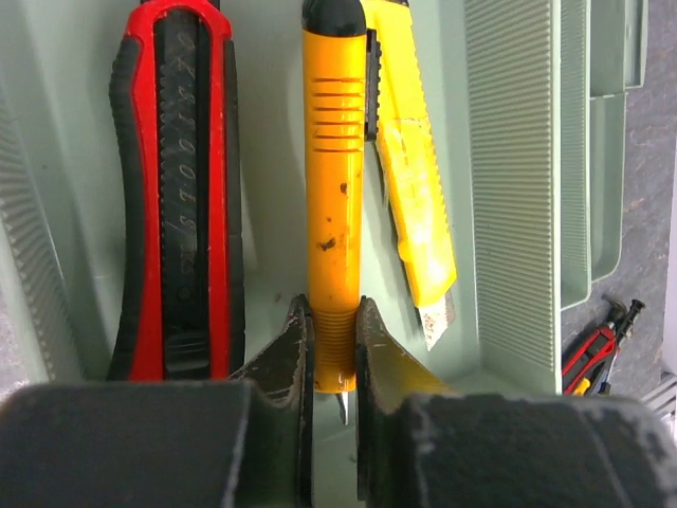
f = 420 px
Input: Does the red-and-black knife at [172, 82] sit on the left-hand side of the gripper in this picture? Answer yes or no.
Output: Yes.
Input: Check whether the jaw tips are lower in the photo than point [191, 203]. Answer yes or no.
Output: Yes.
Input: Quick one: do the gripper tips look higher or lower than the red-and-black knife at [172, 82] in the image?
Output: Lower.
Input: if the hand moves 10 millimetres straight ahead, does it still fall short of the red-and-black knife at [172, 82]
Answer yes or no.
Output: Yes.
